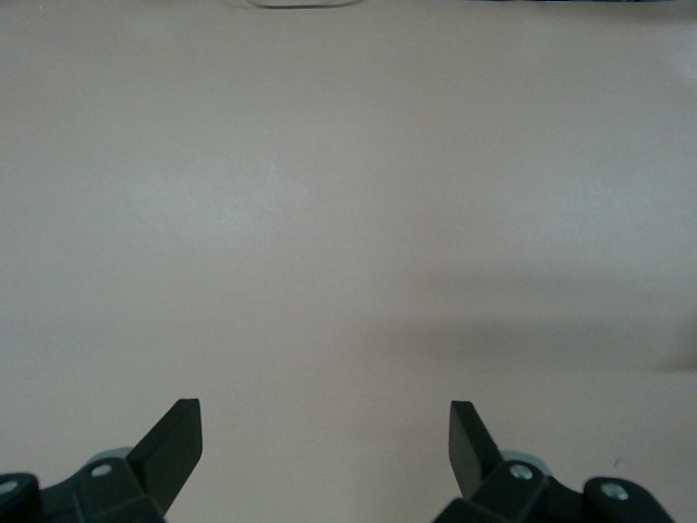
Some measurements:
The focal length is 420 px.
Can you tell if the point at x=635, y=81 is more than 420 millimetres away from the camera? (Y/N) -> Y
Checking: how far is the point at x=530, y=365 from my camera right now? -> 642 millimetres
What is the range offset of the point at x=584, y=262 behind the point at x=512, y=505? -> 537 millimetres
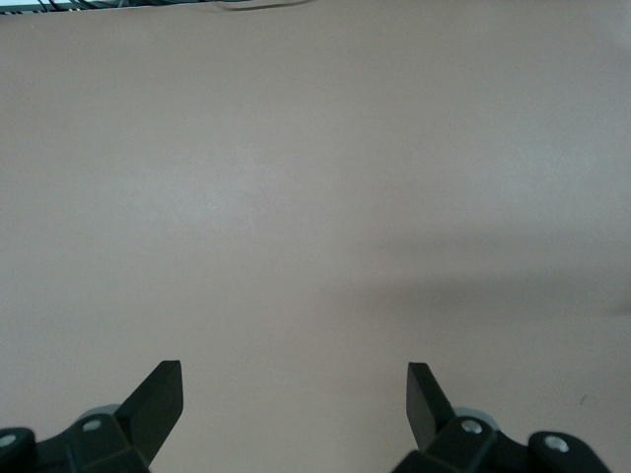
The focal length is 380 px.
Can you tell if the point at x=517, y=437 is more than 410 millimetres away from the camera? (Y/N) -> Y
Checking: how far is the point at x=391, y=171 from my camera right now? -> 622 millimetres
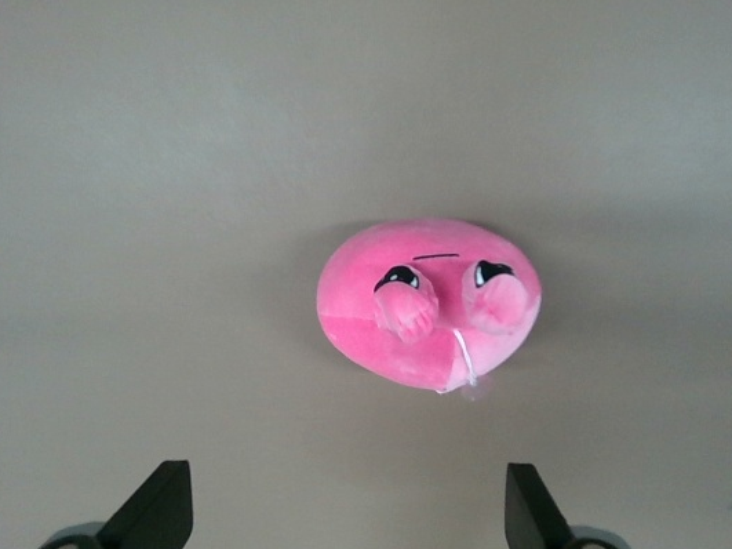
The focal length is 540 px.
Can you tell if the point at x=134, y=144 is more than 1000 millimetres away from the camera? (Y/N) -> N
Checking: how far is the point at x=494, y=428 from my camera right now? -> 560 millimetres
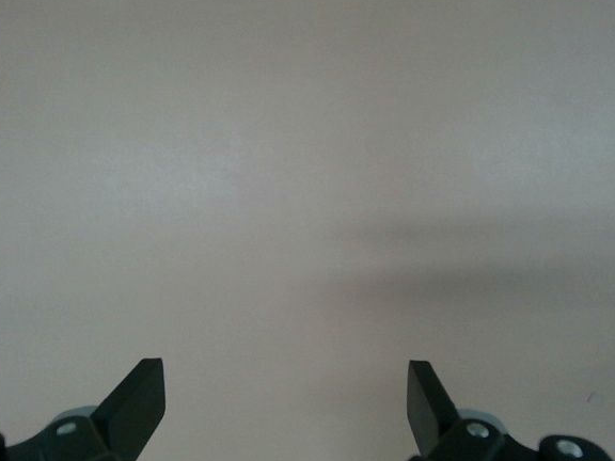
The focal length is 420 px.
Can you tell if the point at x=93, y=271 is more than 340 millimetres away from the camera? (Y/N) -> Y
Checking: how far is the point at x=74, y=128 from my camera right now? -> 618 millimetres
